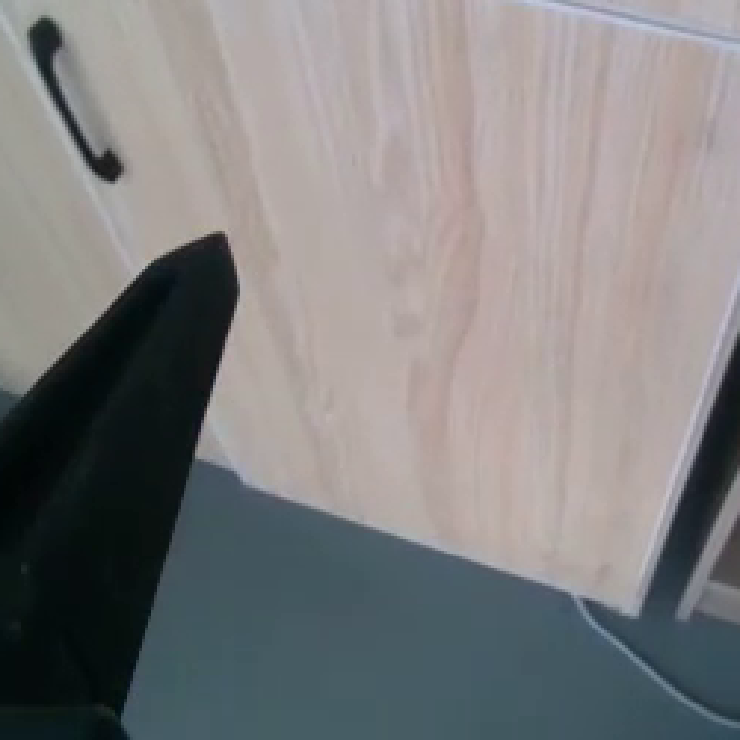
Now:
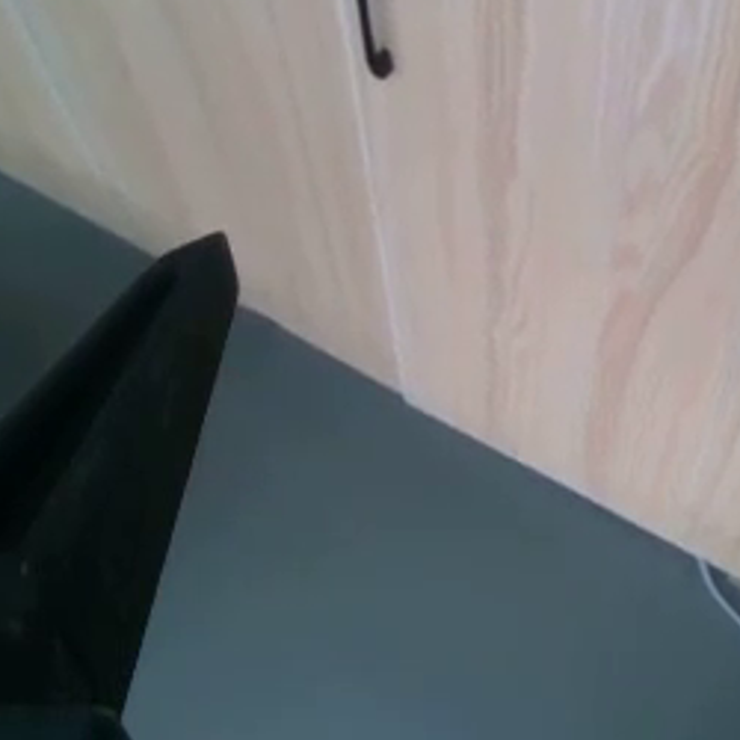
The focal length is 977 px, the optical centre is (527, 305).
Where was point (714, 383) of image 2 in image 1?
[529, 435]
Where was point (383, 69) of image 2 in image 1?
[111, 171]
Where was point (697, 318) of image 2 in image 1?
[494, 376]
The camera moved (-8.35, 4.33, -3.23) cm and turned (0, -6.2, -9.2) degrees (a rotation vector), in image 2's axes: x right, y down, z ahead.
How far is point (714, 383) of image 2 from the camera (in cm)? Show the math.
Match in image 1: (529, 435)
Lens distortion: small
Corrected for the turn = (529, 435) rotated by (0, 6.2, 9.2) degrees = (614, 443)
Shift in x = 614 - 714 = -100 px
Pixels from centre = 614 - 527 = 87 px
Depth = (focal length * move right - pixels from centre * move ahead) / shift = (977 * (-8.35) - 87 * (-3.23)) / (-100) = (-8157.95 - (-281.01)) / (-100) = -7876.94 / (-100) = 78.8 cm
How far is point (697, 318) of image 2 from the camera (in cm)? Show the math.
Match in image 1: (494, 376)
Lens distortion: small
Corrected for the turn = (494, 376) rotated by (0, 6.2, 9.2) degrees = (588, 378)
Shift in x = 588 - 697 = -109 px
Pixels from centre = 588 - 527 = 61 px
Depth = (focal length * move right - pixels from centre * move ahead) / shift = (977 * (-8.35) - 61 * (-3.23)) / (-109) = (-8157.95 - (-197.03)) / (-109) = -7960.92 / (-109) = 73.0 cm
